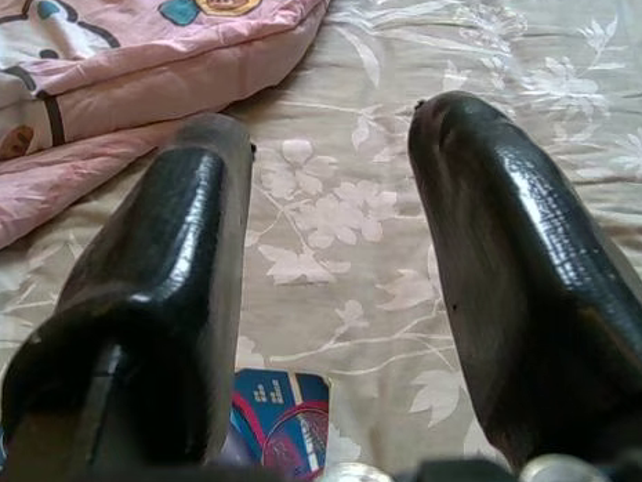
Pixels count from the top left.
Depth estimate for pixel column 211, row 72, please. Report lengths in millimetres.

~483 mm

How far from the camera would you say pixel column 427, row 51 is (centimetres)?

~58 cm

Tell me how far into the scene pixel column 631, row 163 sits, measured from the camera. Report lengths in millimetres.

~493 mm

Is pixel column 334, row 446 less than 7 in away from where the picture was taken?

nope

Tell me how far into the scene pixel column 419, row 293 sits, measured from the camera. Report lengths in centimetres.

~42 cm

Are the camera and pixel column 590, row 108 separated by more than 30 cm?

yep

